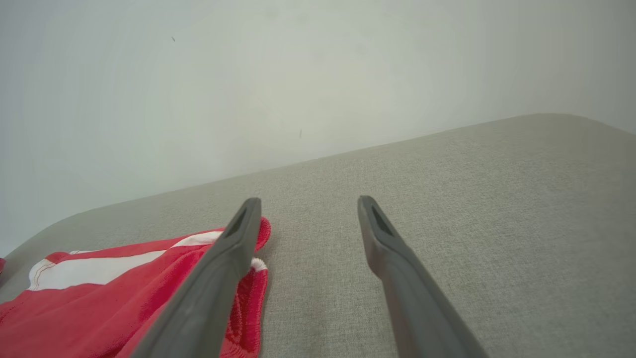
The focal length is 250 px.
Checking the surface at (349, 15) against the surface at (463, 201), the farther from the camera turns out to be the surface at (349, 15).
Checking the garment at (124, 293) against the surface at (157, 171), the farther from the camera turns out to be the surface at (157, 171).
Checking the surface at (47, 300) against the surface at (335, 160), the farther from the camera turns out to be the surface at (335, 160).
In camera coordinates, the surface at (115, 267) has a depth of 9 in.
